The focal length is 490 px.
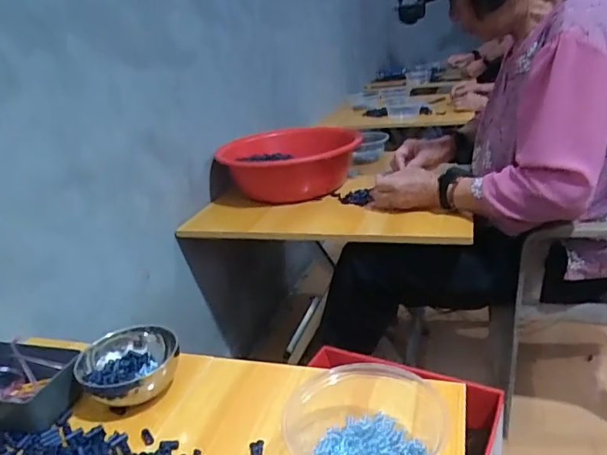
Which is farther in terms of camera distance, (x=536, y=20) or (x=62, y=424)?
(x=536, y=20)

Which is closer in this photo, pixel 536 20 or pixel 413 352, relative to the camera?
pixel 536 20

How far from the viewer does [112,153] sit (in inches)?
35.60

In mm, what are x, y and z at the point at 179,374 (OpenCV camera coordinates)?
(-144, 170, 570)

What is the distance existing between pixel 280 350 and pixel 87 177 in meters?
0.94

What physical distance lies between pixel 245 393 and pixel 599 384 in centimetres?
101.0

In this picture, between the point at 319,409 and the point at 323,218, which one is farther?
the point at 323,218

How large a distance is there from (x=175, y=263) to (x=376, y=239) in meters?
0.43

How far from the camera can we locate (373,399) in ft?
1.69

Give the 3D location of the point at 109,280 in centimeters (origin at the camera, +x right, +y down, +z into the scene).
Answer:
(-33.9, 9.2, 85.6)

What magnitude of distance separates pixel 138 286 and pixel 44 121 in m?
0.34

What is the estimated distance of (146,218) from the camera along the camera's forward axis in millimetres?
994

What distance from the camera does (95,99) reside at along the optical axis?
84.0 centimetres

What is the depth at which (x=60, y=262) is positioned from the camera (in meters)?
0.76

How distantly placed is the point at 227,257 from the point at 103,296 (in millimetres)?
782

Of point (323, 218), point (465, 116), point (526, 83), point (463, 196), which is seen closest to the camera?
point (526, 83)

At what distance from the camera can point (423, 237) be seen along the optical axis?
0.89 metres

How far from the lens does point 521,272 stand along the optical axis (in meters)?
0.92

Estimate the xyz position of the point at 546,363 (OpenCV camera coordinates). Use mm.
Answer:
(617, 346, 1265)

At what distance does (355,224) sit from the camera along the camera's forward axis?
968 millimetres

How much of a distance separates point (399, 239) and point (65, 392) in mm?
587

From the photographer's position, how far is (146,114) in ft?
3.23

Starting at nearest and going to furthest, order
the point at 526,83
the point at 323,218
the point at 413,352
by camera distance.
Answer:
1. the point at 526,83
2. the point at 323,218
3. the point at 413,352
